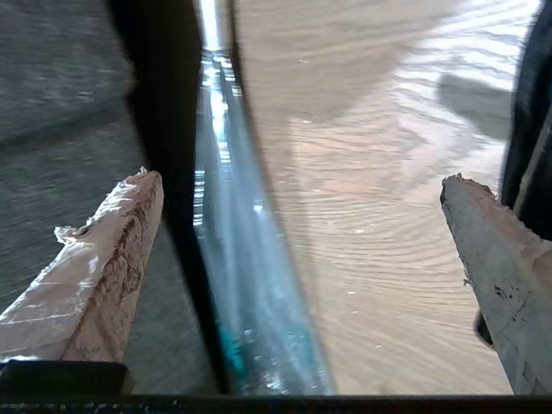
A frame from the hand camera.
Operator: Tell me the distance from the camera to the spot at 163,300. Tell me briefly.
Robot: Roughly 437 mm.
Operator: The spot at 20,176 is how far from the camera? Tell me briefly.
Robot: 313 mm, roughly.
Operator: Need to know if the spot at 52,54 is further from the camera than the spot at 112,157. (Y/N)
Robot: N
